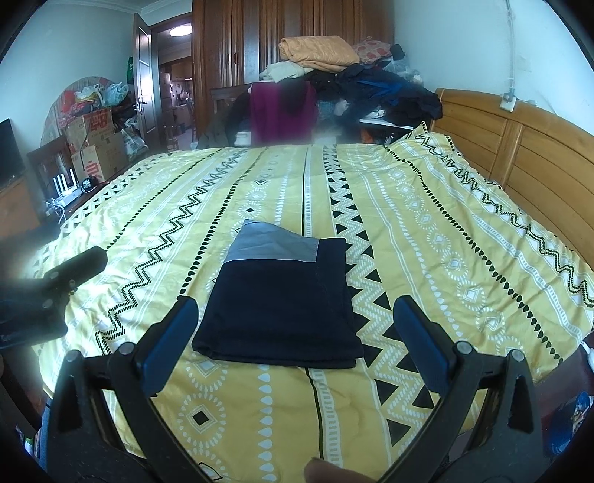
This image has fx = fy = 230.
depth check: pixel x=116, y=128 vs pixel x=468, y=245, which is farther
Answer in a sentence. Pixel x=116, y=128 is further away.
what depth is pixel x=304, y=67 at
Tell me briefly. Maybe 4.2 feet.
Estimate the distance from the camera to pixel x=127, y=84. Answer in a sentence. It's about 4.6 feet away.
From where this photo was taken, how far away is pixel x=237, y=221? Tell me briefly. 2.1 feet from the camera.
